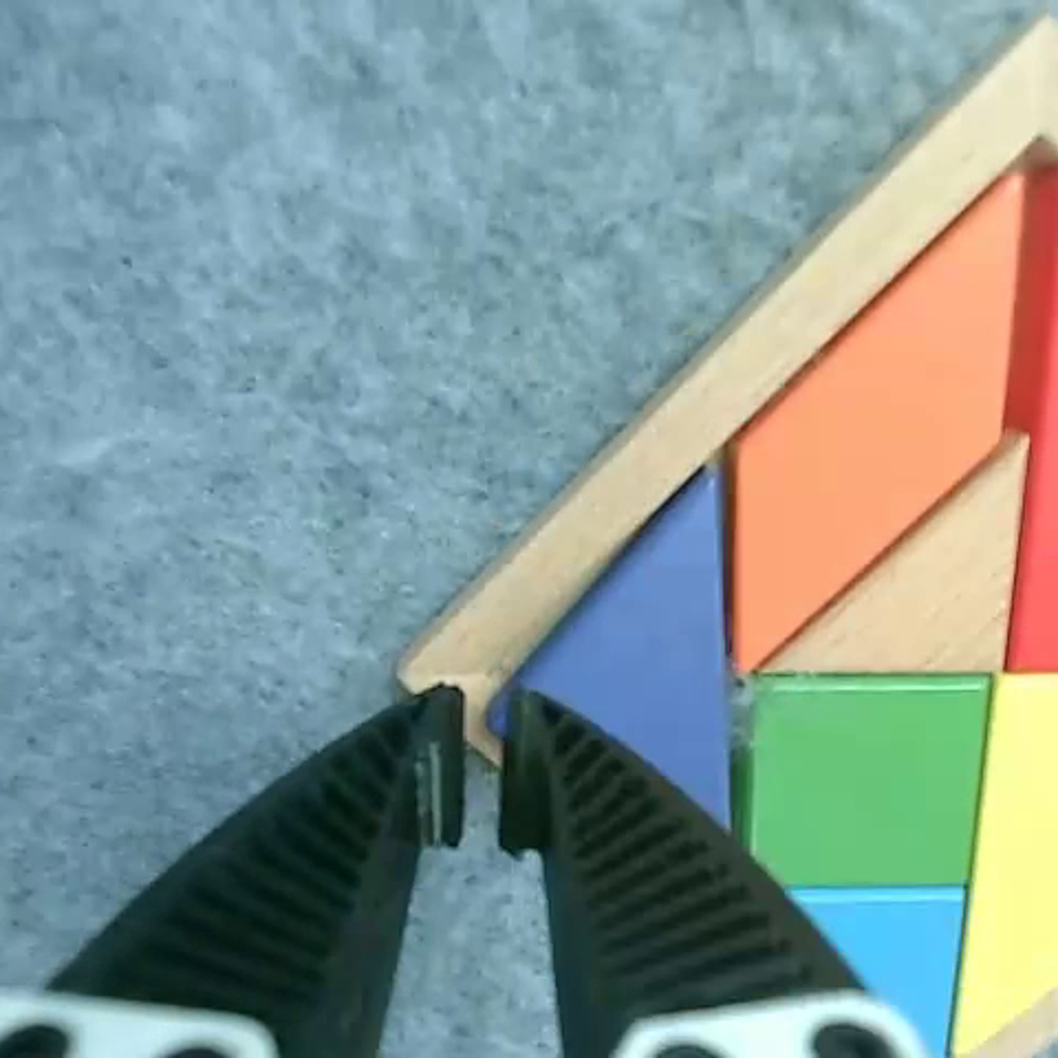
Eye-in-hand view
- Across, is the green square bigger than 8 centimetres?
- No.
- Need depth of the square wooden tray from the camera. Use centimeters. Reply in plain English.
- About 13.8 centimetres.
